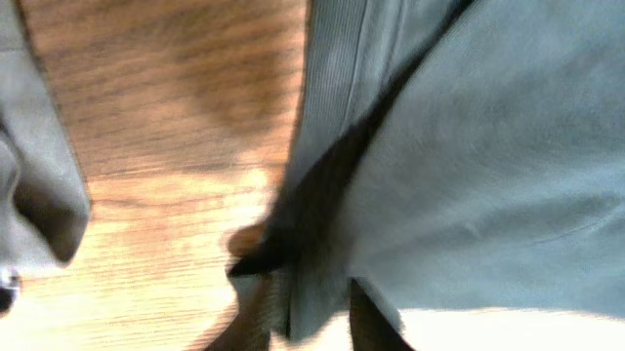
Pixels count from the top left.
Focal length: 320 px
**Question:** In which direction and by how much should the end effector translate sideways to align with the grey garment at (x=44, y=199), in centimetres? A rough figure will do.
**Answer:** left: 9 cm

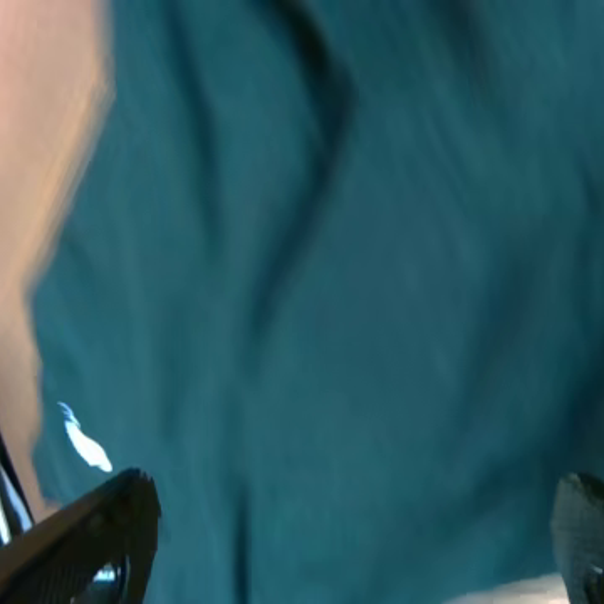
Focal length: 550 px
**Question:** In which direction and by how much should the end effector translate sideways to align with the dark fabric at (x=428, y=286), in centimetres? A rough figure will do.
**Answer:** right: 2 cm

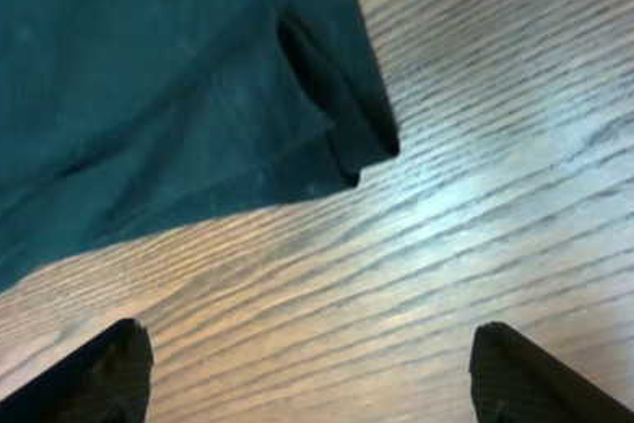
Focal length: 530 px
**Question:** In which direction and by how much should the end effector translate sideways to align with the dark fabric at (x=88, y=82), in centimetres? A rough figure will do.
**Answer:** left: 7 cm

